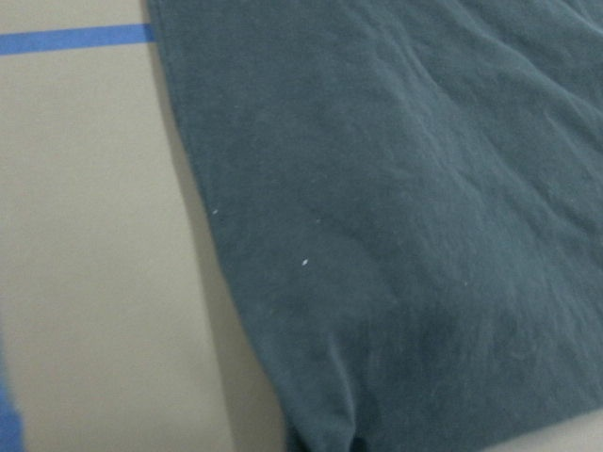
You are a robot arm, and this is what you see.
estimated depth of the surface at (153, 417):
5.9 inches
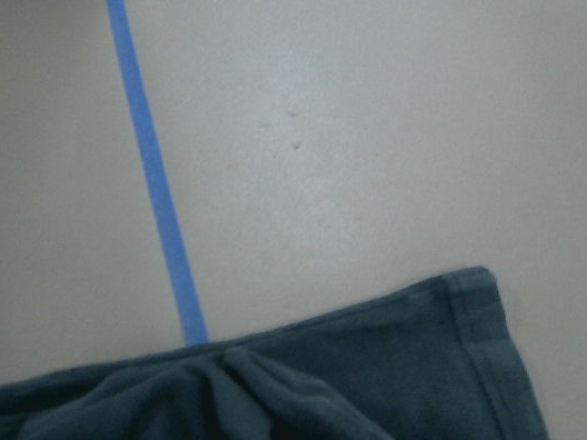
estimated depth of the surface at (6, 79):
10.8 inches
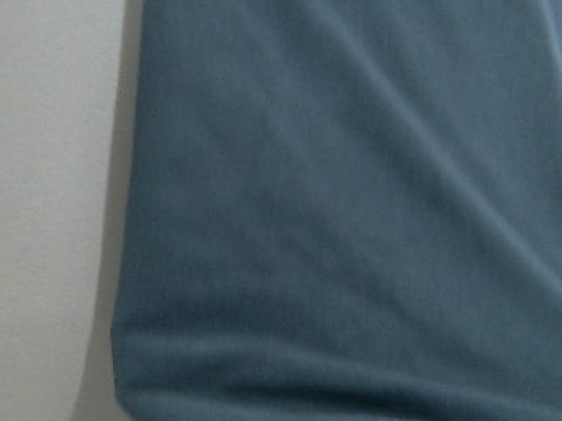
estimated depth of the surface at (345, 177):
11.5 inches
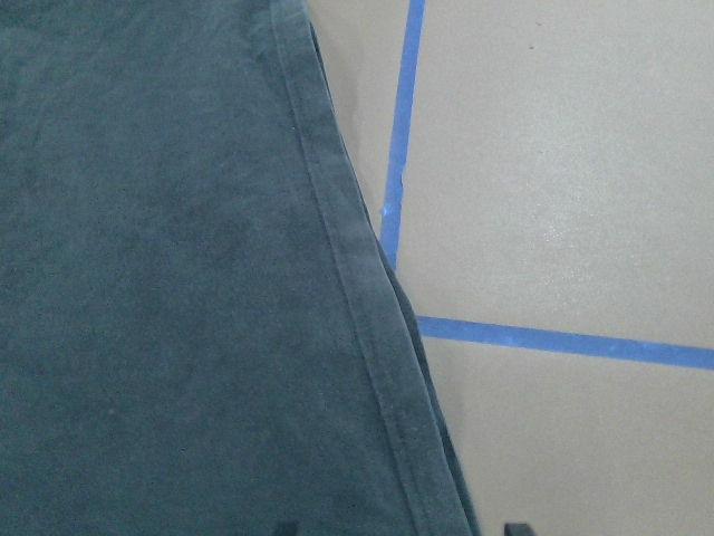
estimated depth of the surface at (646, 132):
11.3 inches
